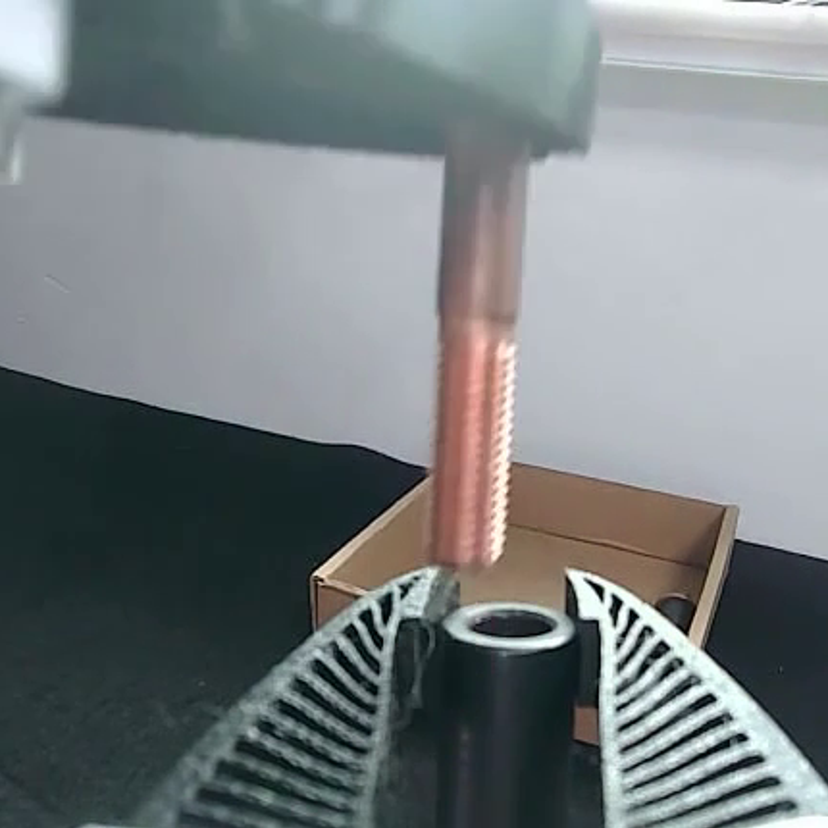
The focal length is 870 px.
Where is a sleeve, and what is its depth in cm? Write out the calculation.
Location: (503, 761)
Edges: (438, 750), (569, 750)
Apparent size = 569 - 438 = 131 px
Physical size ≈ 1.8 cm
Distance from the camera = focal length · physical size / apparent size = 870 · 1.8 / 131 = 12.0 cm
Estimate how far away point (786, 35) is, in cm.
39.0
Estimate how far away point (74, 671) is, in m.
0.383
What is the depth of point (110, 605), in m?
0.434
